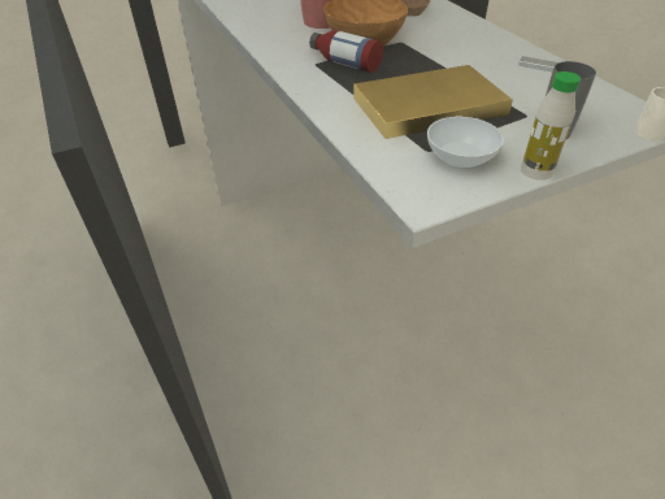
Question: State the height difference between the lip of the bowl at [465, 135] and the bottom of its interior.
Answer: approx. 3.1 cm

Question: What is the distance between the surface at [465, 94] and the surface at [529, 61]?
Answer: approx. 22.4 cm

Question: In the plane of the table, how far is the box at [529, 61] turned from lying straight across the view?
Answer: approx. 28 degrees

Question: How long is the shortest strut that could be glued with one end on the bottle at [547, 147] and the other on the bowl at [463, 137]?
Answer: approx. 3.2 cm

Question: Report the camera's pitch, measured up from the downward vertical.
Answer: approx. 46 degrees

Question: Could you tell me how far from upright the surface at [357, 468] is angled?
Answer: approx. 90 degrees

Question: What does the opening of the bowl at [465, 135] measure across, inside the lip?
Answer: approx. 10.2 cm

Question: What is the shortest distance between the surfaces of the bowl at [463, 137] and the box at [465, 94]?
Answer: approx. 2.7 cm

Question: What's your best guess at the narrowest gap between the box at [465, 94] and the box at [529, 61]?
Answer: approx. 12.2 cm

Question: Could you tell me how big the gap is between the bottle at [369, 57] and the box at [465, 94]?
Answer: approx. 6.8 cm

